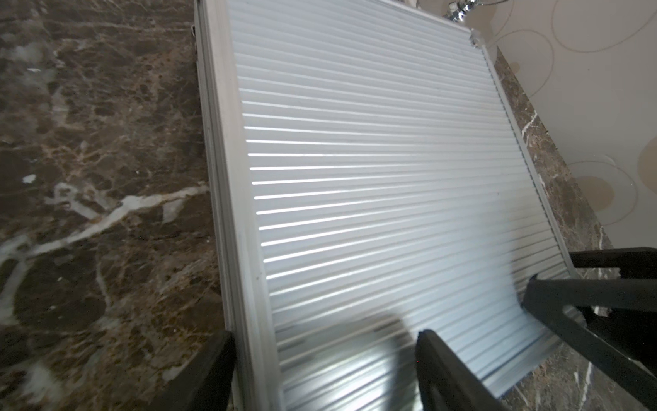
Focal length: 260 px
From the camera's viewpoint, is the spot at (x=562, y=70) closer in than the spot at (x=256, y=21)? Yes or no?

no

What depth would a depth sensor at the camera report for the spot at (x=143, y=117)? (Unit: millimeters) Spell it out.

one hundred thirty-six millimetres

So how far away from us is the spot at (x=363, y=59) in this picture? (Unit: millimeters) Spell it out.

one hundred thirty-five millimetres

How far is the spot at (x=191, y=263) away from the spot at (x=363, y=59)? (Unit: millimeters) Spell it out.

one hundred thirty-two millimetres

What depth would a depth sensor at the camera report for the spot at (x=387, y=337)? (Unit: millimeters) Spell it out.

ninety-seven millimetres

How much is the distance from the spot at (x=143, y=117) to the spot at (x=387, y=337)? (Unit: millimeters) Spell it out.

one hundred fifty-six millimetres

